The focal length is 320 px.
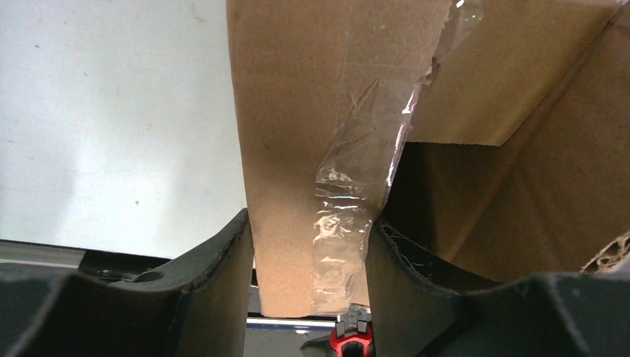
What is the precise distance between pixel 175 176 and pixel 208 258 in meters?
0.191

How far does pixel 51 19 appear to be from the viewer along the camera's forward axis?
0.626 ft

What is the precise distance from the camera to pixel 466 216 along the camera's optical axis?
0.488 feet

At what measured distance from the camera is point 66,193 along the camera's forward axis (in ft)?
0.785

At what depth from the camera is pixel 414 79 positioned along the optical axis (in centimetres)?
9.2

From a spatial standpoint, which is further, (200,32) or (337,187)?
(200,32)

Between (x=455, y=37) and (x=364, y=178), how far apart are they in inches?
2.02

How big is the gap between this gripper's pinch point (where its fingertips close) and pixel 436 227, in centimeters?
7.0

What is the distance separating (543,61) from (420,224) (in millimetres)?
105

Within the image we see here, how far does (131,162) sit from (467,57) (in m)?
0.239

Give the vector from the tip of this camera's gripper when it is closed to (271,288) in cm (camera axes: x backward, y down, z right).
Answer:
(0.0, 3.4, -1.9)

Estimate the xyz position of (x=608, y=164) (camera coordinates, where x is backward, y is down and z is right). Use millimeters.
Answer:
(-93, -4, 85)

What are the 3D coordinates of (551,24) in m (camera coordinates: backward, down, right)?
(-0.091, -0.045, 0.068)

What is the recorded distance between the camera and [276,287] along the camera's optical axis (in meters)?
0.149

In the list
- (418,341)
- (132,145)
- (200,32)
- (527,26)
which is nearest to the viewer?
(418,341)

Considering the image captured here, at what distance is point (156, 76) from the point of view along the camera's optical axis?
0.723ft

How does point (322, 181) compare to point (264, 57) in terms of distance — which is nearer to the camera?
point (264, 57)

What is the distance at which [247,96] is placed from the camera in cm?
9.0

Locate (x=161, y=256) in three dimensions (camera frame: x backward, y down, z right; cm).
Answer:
(-28.9, 7.1, -14.2)

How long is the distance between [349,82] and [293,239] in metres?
0.068

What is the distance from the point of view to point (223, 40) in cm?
22.2

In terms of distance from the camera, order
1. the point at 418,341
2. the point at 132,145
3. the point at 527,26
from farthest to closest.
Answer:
the point at 132,145 > the point at 527,26 > the point at 418,341

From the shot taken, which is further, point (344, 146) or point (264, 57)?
point (344, 146)

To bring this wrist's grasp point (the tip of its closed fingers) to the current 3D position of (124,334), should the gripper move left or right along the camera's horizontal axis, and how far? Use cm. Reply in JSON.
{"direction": "left", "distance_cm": 2.7}

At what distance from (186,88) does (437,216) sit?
0.190m

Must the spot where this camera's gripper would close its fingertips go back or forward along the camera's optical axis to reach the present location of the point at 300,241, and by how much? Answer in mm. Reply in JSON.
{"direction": "back", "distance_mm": 19}

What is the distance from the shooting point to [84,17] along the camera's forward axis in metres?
0.194
